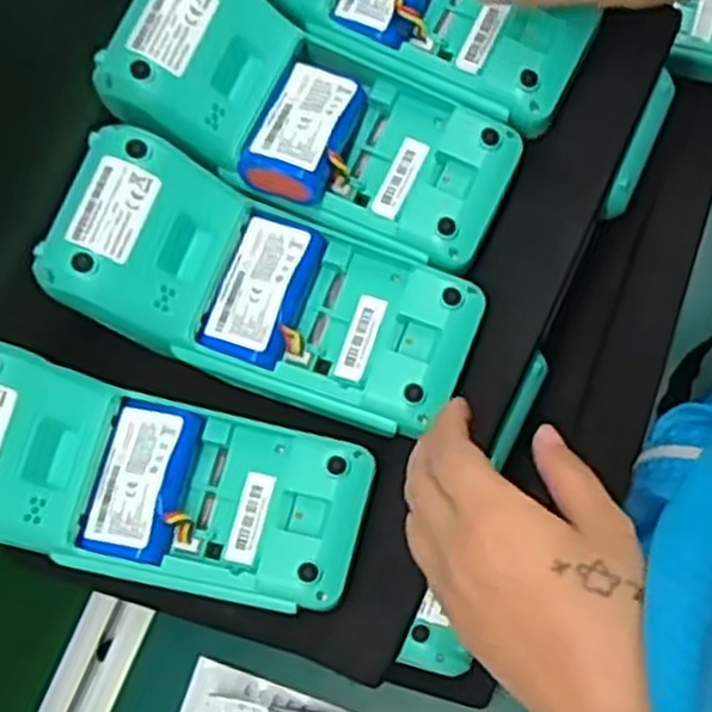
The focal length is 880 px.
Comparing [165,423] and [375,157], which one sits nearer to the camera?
[165,423]

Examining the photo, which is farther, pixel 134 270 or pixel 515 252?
pixel 515 252

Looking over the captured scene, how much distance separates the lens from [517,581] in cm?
27.9

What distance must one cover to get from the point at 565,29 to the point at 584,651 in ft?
0.91

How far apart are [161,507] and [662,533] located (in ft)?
0.68

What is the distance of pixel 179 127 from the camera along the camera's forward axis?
0.42 meters

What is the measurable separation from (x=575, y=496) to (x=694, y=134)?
13.32 inches

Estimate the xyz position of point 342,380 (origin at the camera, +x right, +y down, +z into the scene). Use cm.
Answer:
(-0.4, 1.2, 39.8)

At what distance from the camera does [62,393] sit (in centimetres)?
38.7

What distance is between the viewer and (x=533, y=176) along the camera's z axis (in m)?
0.43

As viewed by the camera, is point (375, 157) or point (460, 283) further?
point (375, 157)

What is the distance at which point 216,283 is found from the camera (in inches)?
16.23

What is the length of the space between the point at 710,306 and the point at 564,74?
27.9 cm

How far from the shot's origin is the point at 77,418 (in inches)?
15.36

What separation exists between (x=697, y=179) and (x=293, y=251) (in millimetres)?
282

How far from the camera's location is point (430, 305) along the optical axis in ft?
1.29

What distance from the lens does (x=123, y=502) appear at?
0.39m

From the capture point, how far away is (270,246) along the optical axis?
41.3 centimetres

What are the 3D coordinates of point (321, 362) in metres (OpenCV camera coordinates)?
(-0.013, 0.005, 0.409)

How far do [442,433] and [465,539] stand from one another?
2.09 inches

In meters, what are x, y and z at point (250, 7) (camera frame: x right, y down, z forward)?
(-0.042, -0.148, 0.433)
